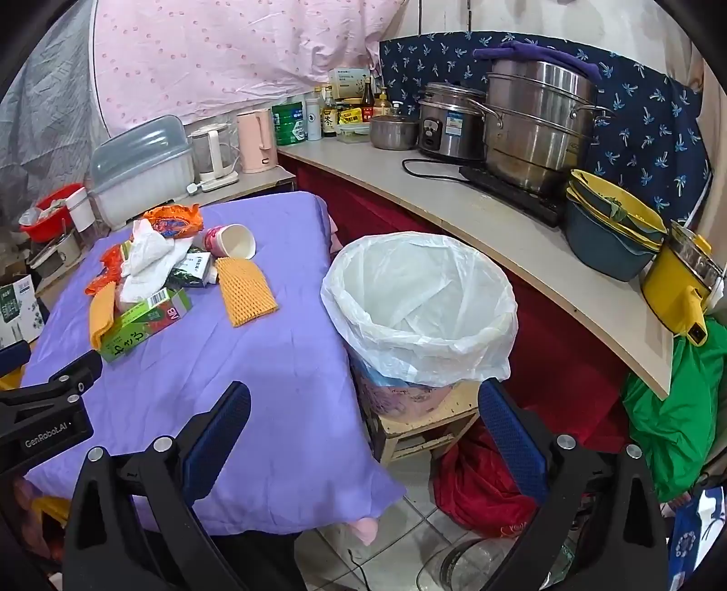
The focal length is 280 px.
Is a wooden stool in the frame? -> yes
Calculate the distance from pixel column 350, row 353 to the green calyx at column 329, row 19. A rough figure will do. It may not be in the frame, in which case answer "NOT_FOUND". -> NOT_FOUND
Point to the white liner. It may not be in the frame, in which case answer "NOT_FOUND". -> column 420, row 308
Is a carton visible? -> yes
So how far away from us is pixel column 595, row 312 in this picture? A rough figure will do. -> It's roughly 32 cm from the lens.
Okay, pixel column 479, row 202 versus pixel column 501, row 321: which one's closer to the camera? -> That's pixel column 501, row 321.
